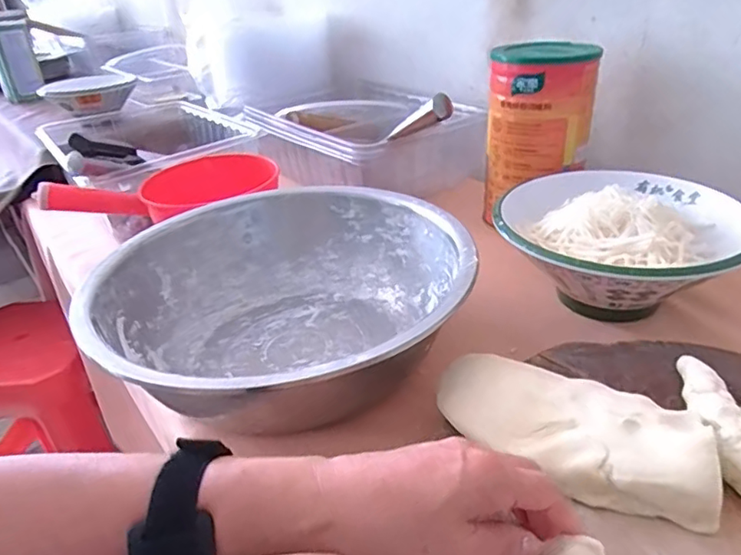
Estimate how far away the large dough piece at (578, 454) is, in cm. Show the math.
Endpoints: (437, 395), (722, 483)
True size ≈ 19.6 cm
Apparent size = sqrt((722 - 437)^2 + (483 - 395)^2) = 298 px
Focal length ≈ 560 px
Distance from the camera = focal length * true size / apparent size = 560 * 19.6 / 298 = 36.8 cm
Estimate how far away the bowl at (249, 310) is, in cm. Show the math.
Endpoints: (78, 348), (476, 248)
True size ≈ 39.0 cm
Apparent size = sqrt((476 - 78)^2 + (348 - 248)^2) = 410 px
Distance from the camera = focal length * true size / apparent size = 560 * 39.0 / 410 = 53.3 cm
